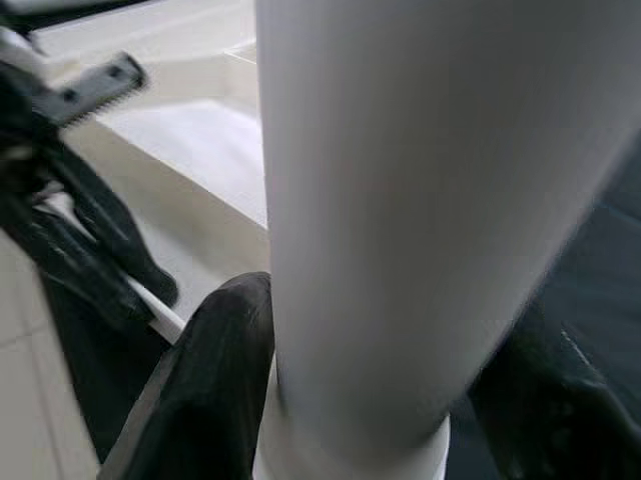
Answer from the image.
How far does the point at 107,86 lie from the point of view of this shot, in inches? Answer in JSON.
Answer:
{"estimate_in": 6.7}
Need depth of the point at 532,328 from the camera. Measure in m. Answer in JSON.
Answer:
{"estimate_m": 0.063}
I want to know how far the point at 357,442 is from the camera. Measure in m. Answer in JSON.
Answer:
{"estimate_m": 0.069}
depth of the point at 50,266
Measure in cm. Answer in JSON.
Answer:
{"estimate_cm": 14.3}
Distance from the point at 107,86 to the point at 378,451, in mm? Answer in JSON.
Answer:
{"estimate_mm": 169}
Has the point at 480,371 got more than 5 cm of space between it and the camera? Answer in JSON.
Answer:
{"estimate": true}
